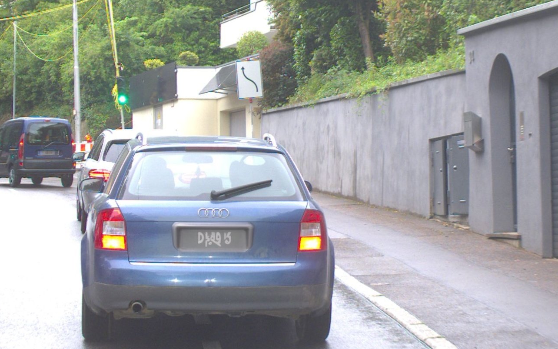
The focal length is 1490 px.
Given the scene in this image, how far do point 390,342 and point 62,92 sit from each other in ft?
166

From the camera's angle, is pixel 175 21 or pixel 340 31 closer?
pixel 340 31

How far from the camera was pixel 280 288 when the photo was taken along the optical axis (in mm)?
9457

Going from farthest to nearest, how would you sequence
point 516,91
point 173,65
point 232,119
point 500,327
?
point 173,65
point 232,119
point 516,91
point 500,327

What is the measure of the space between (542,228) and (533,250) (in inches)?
15.8

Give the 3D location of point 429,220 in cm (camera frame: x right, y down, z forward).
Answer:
(221, 66, 2194)

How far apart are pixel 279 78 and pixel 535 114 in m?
20.0

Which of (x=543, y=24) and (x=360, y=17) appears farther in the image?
(x=360, y=17)

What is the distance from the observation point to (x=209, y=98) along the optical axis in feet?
151

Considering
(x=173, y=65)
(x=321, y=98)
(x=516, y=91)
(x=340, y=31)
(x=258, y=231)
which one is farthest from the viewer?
(x=173, y=65)

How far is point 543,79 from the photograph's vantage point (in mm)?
16598

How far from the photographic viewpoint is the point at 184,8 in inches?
2260

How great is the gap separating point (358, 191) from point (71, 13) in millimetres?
34876

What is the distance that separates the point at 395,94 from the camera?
80.4 ft

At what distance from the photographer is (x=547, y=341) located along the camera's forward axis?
10.5 meters

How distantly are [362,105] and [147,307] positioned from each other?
18.2 meters

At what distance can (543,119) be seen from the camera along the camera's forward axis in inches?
656

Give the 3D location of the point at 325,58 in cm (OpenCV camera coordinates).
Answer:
(105, -259, 3362)

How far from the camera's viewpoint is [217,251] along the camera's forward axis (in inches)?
373

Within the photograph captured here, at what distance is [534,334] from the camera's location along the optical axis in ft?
35.3

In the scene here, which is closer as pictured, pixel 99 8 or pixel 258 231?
pixel 258 231

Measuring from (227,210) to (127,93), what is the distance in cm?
4759

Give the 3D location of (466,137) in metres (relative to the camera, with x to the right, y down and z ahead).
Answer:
(2.58, -0.51, 20.61)
